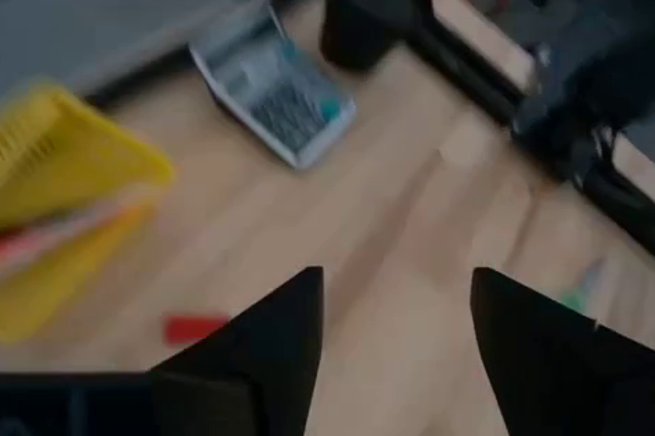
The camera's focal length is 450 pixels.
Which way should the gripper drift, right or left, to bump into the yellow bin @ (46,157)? left
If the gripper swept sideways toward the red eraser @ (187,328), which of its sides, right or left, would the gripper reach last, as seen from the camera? left
